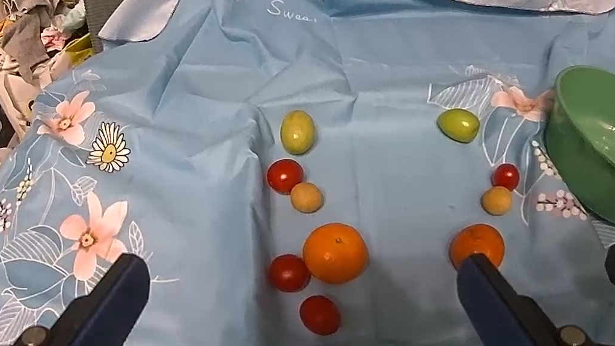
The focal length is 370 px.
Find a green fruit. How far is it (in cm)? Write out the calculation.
Pixel: (297, 132)
Edges: (279, 132), (317, 132)
Size in the image = 317 - 279 = 38 px
Real size ≈ 3.6 cm
Distance = focal length · real size / size in the image = 370 · 3.6 / 38 = 35.1 cm
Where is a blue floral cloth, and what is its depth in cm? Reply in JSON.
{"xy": [354, 48], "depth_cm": 51.4}
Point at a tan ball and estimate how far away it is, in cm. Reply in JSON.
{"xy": [306, 197], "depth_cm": 30.8}
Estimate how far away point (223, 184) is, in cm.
32.8
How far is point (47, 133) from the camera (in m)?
0.363
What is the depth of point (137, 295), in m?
0.095
